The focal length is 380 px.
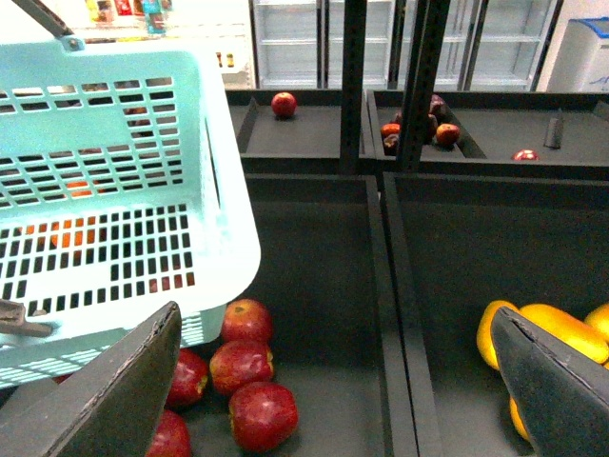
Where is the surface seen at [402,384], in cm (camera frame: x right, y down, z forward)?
(12.4, 19.2, 47.9)

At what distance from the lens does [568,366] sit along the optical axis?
0.075m

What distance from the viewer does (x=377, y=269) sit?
2.179 ft

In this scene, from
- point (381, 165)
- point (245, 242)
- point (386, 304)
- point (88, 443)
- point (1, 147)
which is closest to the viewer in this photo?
point (88, 443)

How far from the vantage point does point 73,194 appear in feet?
1.472

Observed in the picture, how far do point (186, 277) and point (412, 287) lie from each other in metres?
0.363

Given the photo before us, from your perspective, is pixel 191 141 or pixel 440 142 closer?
pixel 191 141

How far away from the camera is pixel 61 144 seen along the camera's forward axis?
1.295 ft

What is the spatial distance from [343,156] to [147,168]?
0.558 meters

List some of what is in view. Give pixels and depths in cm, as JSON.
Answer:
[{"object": "apples", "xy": [258, 414], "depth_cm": 43.2}, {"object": "basket", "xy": [113, 143], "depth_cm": 40.6}]

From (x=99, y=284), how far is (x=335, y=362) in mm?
333

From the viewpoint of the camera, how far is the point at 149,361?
8.1cm

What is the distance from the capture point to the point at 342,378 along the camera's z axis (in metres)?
0.532

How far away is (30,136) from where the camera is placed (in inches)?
15.00

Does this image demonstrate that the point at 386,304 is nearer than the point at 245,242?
No

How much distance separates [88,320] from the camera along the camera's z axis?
20.0 centimetres

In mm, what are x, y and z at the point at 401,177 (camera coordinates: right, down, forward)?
(226, -130, 891)
